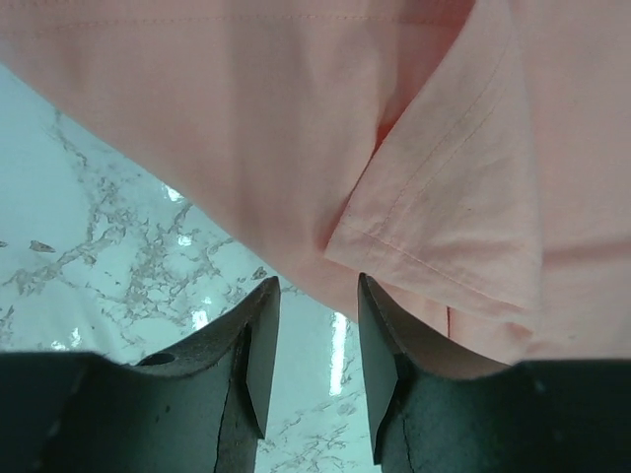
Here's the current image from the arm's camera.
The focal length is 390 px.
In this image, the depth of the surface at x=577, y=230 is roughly 7.8 inches.
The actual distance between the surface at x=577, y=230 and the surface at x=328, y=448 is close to 8.4 inches.
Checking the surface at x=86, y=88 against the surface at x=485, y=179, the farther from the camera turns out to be the surface at x=485, y=179.
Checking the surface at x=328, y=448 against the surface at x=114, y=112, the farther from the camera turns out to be the surface at x=328, y=448.
